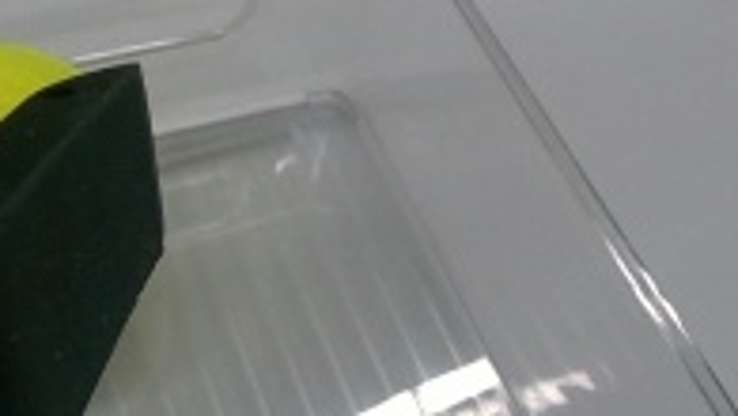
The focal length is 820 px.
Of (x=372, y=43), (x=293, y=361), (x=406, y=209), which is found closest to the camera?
(x=293, y=361)

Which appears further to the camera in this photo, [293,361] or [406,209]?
[406,209]

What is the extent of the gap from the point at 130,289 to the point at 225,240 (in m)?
0.134

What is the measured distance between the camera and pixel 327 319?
0.222m

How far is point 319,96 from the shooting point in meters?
0.263

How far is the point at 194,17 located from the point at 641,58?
15.8 centimetres

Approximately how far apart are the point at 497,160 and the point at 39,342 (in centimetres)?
19.5

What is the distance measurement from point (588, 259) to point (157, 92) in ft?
0.456

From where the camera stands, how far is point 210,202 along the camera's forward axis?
9.33 inches

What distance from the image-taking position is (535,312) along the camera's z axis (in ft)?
0.747

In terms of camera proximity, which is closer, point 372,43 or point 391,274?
point 391,274

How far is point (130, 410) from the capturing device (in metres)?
0.202

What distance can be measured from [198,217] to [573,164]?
117 mm

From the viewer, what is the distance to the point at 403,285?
0.753ft

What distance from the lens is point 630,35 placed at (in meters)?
0.299

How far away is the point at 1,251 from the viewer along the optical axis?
7.2 cm

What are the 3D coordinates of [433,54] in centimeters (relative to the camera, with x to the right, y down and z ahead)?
(2.2, -5.3, 28.0)

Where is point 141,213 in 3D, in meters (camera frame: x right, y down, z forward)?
(-0.027, 0.001, 0.100)

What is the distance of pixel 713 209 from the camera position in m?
0.258

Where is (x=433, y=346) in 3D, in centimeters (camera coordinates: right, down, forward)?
(1.8, 3.7, 22.0)

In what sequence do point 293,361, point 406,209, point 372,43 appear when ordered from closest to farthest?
point 293,361 → point 406,209 → point 372,43

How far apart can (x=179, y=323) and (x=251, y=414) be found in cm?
3.1
